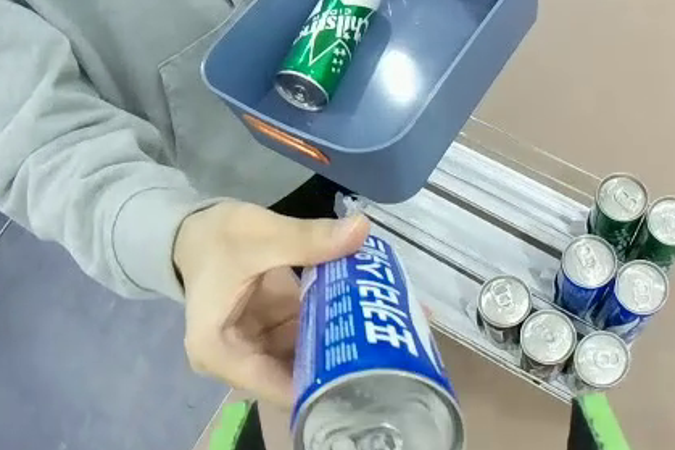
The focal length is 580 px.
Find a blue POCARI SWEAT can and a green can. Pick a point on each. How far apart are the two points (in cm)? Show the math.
Blue POCARI SWEAT can: pixel (368, 378), depth ~ 17.8 cm
Green can: pixel (327, 39), depth ~ 47.5 cm
Offset across the image ~ 21.7 cm
Depth offset = 47.5 - 17.8 = 29.7 cm
Distance = sqrt(offset across the image**2 + depth offset**2) = sqrt(21.7**2 + 29.7**2) = 36.8 cm
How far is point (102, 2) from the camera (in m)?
0.426
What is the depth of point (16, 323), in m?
1.778
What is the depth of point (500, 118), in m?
0.754
